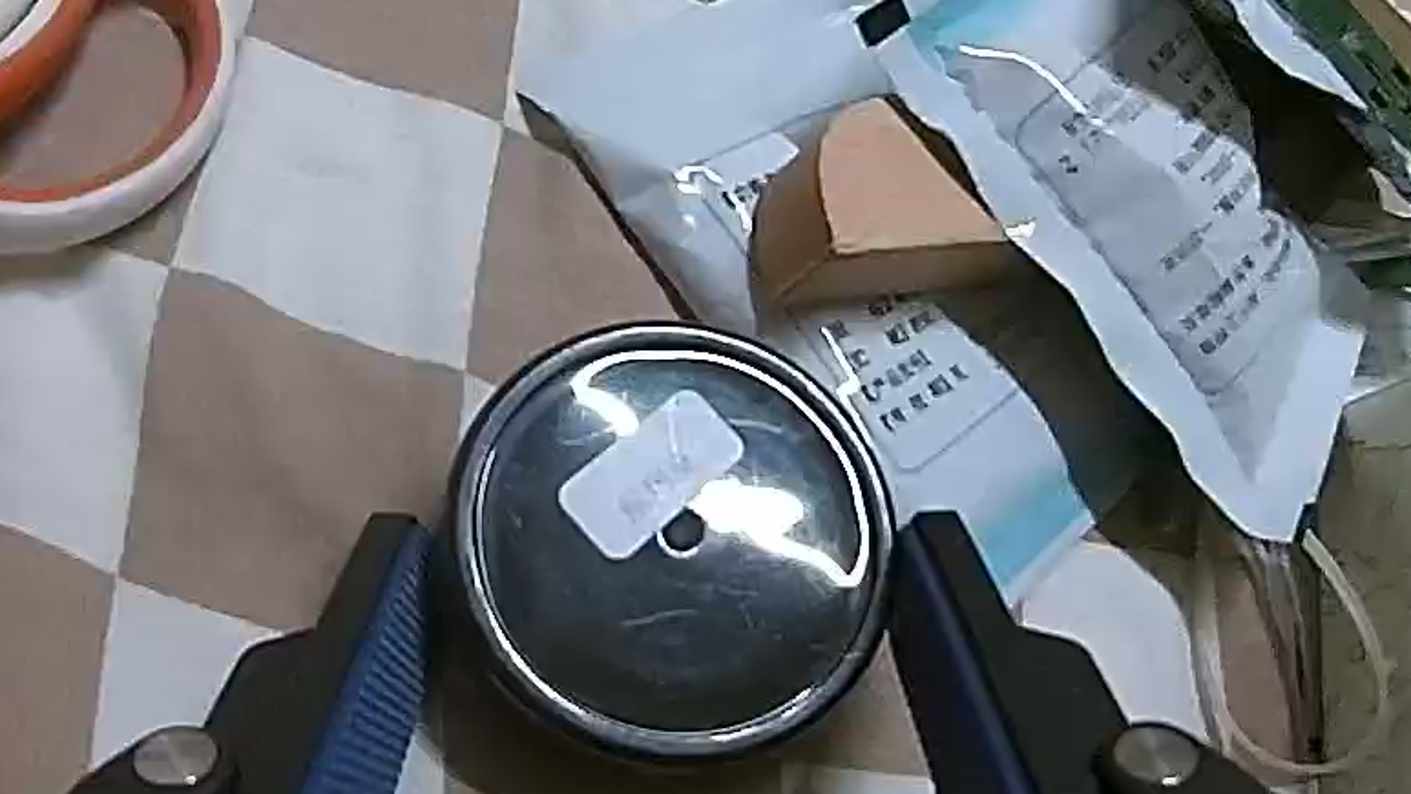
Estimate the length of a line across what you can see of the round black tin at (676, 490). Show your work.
Real size ≈ 4.7 cm
Edges: (632, 758), (704, 325)
Size in pixels = √((704 − 632)² + (758 − 325)²) = 439 px
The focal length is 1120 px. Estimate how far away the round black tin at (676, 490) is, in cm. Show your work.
Depth = focal length × real size / size in pixels = 1120 × 4.7 / 439 = 12.0 cm
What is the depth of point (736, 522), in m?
0.114
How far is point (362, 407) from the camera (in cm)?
13.0
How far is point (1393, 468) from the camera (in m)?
0.144
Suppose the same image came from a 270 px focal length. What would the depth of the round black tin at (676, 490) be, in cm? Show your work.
Depth = focal length × real size / size in pixels = 270 × 4.7 / 439 = 2.9 cm
